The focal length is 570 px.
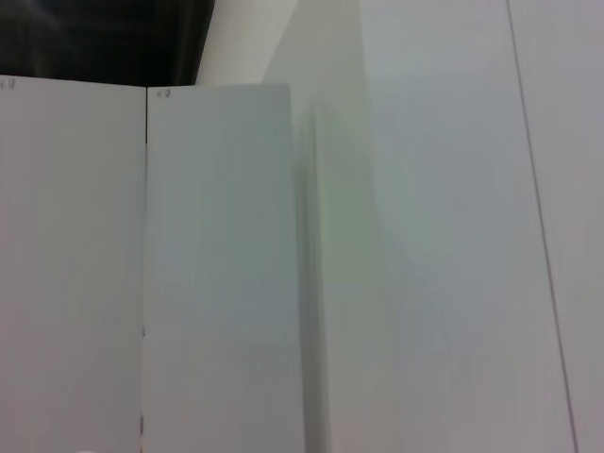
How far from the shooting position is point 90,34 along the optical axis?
4.227 metres

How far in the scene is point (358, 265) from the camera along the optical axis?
40.13 inches

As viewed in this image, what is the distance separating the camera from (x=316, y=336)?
1.222 metres

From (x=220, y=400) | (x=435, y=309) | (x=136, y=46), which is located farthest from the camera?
(x=136, y=46)

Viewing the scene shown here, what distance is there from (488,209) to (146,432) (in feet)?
2.907

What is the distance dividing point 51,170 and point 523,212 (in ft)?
3.527

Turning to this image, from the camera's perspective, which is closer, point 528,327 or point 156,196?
point 528,327

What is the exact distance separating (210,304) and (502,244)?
0.776m

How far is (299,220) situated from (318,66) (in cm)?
35.3

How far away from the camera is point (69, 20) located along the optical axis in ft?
13.943

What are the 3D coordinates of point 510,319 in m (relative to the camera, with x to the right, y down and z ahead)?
(0.221, 0.100, 0.631)

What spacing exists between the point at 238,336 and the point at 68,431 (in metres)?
0.392

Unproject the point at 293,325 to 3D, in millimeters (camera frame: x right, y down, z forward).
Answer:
(-32, 214, 1263)

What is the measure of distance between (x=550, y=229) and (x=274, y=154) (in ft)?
2.861

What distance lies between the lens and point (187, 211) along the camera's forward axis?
1323 mm

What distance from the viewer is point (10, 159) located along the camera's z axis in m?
1.292

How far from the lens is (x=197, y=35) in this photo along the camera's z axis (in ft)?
11.256

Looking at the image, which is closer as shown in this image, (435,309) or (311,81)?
(435,309)

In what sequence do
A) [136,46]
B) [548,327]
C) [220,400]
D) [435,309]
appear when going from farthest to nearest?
[136,46] → [220,400] → [435,309] → [548,327]

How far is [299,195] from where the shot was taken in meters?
1.361

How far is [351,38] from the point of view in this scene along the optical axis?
1078 mm

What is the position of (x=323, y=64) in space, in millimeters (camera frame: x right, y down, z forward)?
(32, -353, 1233)

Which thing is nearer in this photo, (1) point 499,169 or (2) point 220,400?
(1) point 499,169
